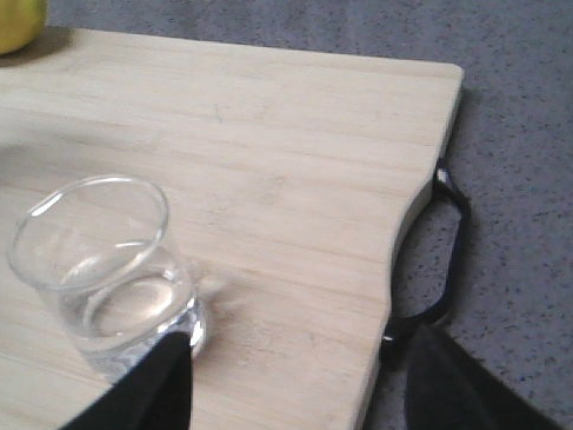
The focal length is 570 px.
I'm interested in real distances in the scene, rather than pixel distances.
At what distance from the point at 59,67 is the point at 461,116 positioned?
0.847 feet

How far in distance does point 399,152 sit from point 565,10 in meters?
0.213

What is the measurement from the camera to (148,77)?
36.3 centimetres

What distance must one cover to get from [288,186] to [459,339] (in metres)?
0.104

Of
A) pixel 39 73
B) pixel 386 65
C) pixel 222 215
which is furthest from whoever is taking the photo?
pixel 39 73

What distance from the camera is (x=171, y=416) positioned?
94mm

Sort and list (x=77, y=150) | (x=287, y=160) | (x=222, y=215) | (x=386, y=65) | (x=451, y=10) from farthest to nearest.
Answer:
(x=451, y=10), (x=386, y=65), (x=77, y=150), (x=287, y=160), (x=222, y=215)

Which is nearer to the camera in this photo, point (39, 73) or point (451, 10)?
point (39, 73)

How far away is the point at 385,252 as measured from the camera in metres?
0.235

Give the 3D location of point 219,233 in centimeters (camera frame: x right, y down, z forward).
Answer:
(-3.0, 0.8, 25.6)

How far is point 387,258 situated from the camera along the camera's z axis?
0.764 ft

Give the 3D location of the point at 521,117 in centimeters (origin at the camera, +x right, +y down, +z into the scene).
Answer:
(13.1, -5.4, 31.8)

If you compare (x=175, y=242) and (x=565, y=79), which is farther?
(x=565, y=79)

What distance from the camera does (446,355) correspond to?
3.86 inches

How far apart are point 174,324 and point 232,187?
0.087m

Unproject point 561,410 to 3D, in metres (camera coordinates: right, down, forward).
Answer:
(0.095, 0.068, 0.198)

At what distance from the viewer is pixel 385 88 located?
321mm

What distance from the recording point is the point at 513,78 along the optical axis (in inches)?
13.59

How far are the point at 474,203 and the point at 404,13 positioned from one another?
20.5cm

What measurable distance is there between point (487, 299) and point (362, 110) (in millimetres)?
125

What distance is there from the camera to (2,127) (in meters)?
0.341

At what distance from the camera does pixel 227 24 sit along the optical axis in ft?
1.455

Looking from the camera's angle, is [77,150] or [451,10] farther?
[451,10]
